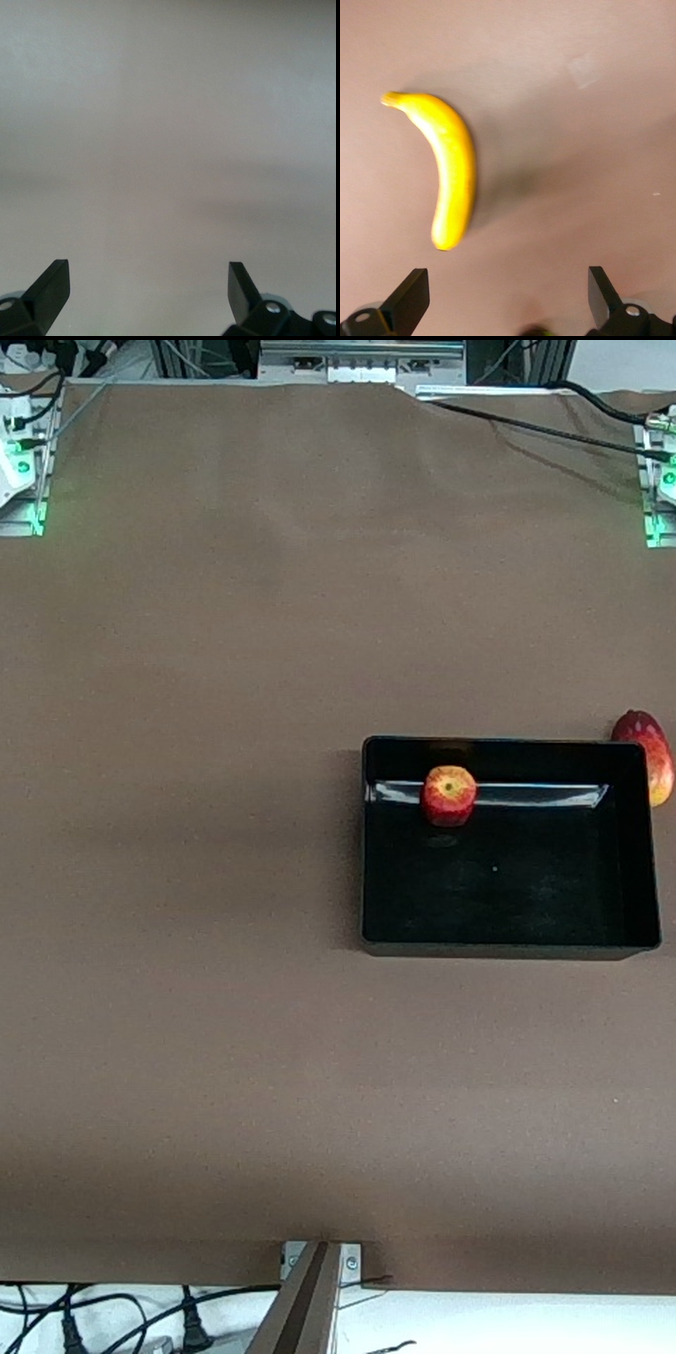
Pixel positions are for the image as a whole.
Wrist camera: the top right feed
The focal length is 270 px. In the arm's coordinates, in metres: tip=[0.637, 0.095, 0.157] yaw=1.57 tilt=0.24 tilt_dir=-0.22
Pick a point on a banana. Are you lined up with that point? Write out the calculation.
Banana: pixel (446, 168)
Spot straight below the gripper: (525, 178)
Gap right in the picture ≈ -0.081 m
Gap up in the picture ≈ 0.023 m
Picture right, in the arm's axes = (cos(yaw), sin(yaw)) = (cos(1.57), sin(1.57)) = (0.001, 1.000)
Picture up, in the arm's axes = (-sin(yaw), cos(yaw)) = (-1.000, 0.001)
Move = gap right × picture right + gap up × picture up = -0.081 × (0.001, 1.000) + 0.023 × (-1.000, 0.001) = (-0.023, -0.081) m
Target = tip + move = (0.637, 0.095) + (-0.023, -0.081) = (0.614, 0.014) m
Distance to move = √((-0.023)² + (-0.081)²) = 0.084 m
Lined up (within 0.02 m)? 0.084 ≥ 0.02, so no
